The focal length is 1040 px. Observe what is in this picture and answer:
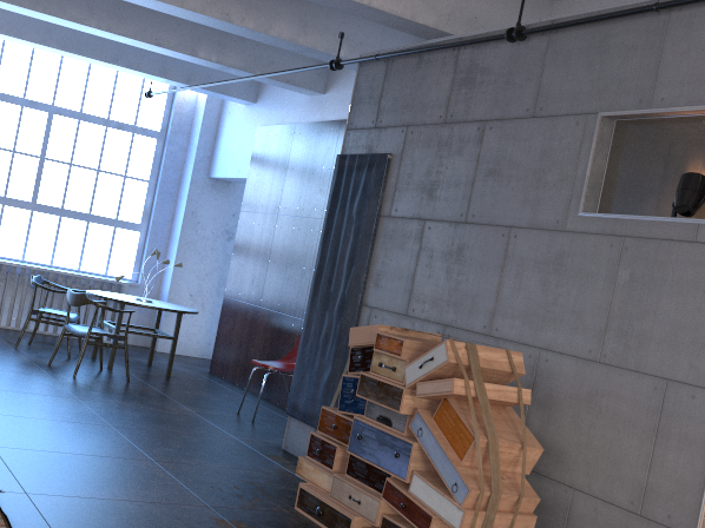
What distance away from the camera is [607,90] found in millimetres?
6010

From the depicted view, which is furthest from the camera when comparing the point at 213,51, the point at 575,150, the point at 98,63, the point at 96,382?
the point at 98,63

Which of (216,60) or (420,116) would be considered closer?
(420,116)

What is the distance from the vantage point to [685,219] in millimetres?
5315

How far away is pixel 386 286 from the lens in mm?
7740

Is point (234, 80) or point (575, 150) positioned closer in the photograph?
point (575, 150)

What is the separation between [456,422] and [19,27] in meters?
8.53

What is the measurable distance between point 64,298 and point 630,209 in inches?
379

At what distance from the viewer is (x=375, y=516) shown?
232 inches

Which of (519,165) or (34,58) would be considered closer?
(519,165)

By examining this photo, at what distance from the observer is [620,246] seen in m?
5.69

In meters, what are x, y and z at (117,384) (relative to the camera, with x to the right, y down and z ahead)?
(-2.38, 1.22, 10.47)

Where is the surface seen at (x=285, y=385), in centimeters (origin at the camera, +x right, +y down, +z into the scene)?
(-71, 131, 1116)

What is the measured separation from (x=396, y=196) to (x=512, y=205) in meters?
1.43

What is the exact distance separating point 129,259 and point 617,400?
10114 millimetres

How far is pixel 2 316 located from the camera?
13427 mm

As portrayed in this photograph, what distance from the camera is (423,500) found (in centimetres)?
557

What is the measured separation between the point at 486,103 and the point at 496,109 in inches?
5.7

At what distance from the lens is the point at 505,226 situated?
6617 millimetres

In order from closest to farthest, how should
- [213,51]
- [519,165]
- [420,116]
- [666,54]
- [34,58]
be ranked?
[666,54] → [519,165] → [420,116] → [213,51] → [34,58]

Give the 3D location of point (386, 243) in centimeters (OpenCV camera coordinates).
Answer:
(25, -15, 785)

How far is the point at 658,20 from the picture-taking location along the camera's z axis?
227 inches

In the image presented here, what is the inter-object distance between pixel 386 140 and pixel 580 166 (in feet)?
7.66
